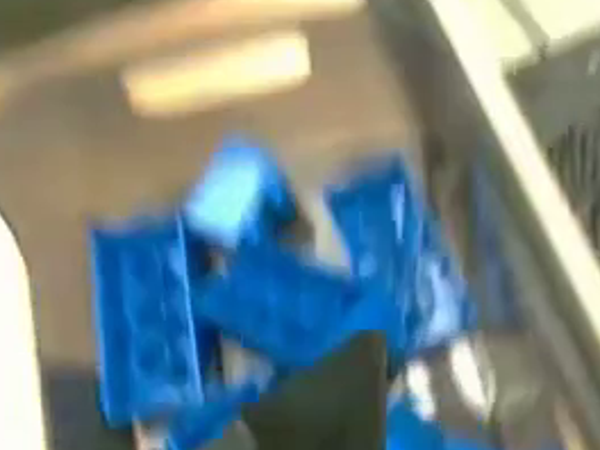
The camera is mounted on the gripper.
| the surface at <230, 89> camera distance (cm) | 30.5 |
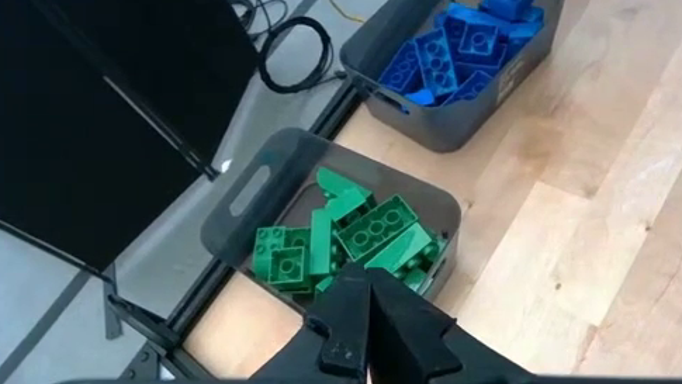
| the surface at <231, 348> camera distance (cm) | 42.2 |
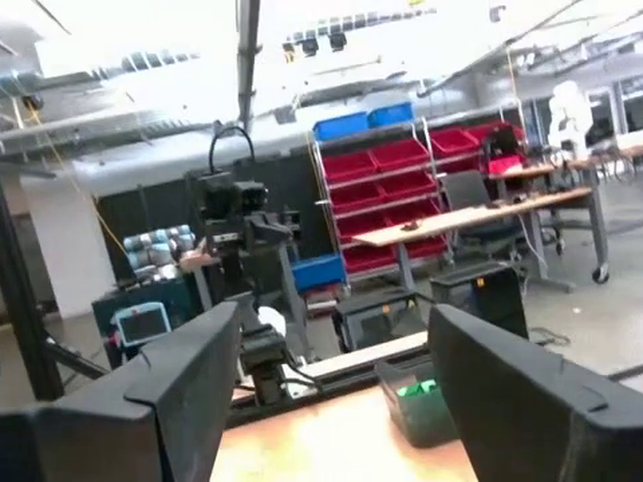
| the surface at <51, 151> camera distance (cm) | 461.8 |
